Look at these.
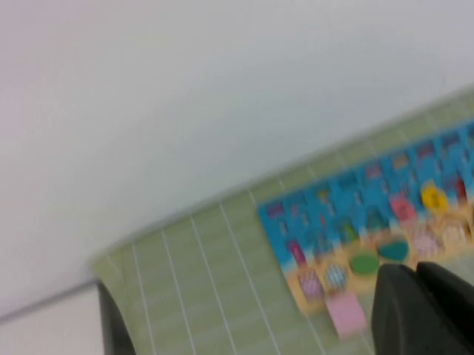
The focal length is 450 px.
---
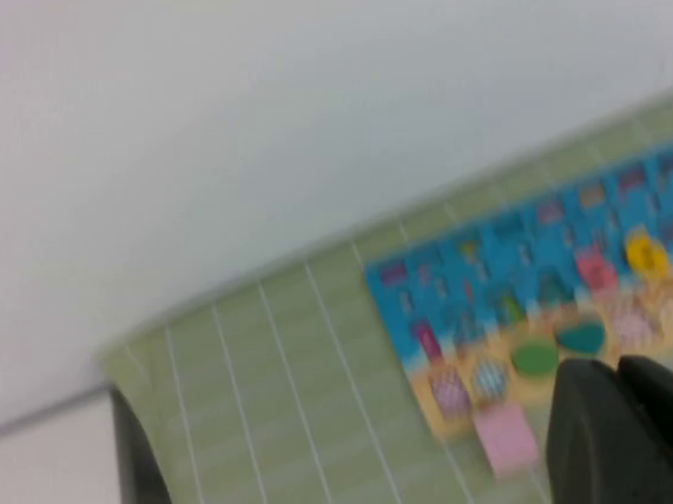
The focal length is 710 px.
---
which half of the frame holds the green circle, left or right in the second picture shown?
right
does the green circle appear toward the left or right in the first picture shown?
right
